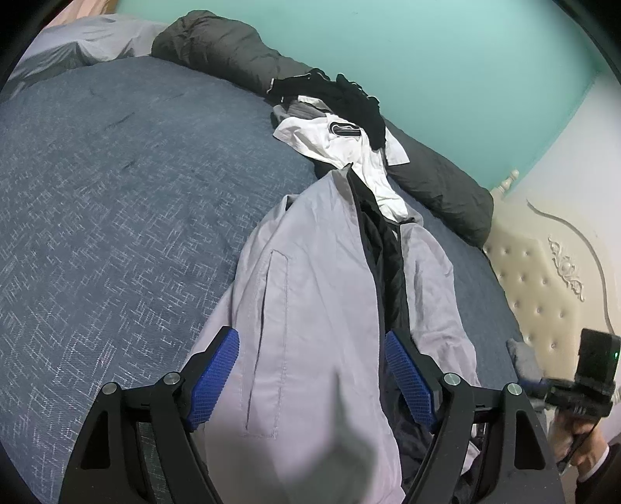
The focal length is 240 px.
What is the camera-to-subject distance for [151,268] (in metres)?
0.183

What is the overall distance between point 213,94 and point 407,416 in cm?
83.4

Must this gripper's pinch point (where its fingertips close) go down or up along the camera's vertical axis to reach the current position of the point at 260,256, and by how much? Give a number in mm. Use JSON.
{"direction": "up", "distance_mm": 39}

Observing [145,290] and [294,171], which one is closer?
[145,290]

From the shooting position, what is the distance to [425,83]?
2.753 ft

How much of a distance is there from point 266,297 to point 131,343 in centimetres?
11.6

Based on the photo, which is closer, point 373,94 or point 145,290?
point 145,290

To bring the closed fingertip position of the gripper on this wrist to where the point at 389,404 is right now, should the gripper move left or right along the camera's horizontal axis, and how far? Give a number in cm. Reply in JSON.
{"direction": "right", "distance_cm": 9.1}

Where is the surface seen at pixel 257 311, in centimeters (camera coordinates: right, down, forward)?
(-3.6, 3.3, 15.5)

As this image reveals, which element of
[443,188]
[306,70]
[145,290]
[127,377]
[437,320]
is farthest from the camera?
[443,188]

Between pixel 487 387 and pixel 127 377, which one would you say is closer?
pixel 127 377

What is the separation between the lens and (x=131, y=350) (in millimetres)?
134

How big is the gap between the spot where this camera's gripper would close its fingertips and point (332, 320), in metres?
0.078

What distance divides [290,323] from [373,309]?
0.138 meters

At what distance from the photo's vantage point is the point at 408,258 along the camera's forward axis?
18.20 inches

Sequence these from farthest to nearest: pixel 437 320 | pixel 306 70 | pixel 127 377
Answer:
pixel 306 70, pixel 437 320, pixel 127 377

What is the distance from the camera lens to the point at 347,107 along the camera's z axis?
629 mm

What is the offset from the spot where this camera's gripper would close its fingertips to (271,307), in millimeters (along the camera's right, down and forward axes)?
(-27, -4, 30)

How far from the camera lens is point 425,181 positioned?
902 millimetres

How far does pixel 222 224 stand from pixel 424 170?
930 mm

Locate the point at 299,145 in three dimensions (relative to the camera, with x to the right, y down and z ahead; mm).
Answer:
(-29, -284, 532)

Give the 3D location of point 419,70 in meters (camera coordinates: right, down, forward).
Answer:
(0.533, -0.947, 0.797)

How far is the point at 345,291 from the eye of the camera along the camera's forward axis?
257 mm

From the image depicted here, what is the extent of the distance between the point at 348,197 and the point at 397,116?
94.5 cm

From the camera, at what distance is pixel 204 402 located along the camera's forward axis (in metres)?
0.065

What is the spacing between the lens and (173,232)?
219mm

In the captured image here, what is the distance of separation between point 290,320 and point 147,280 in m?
0.134
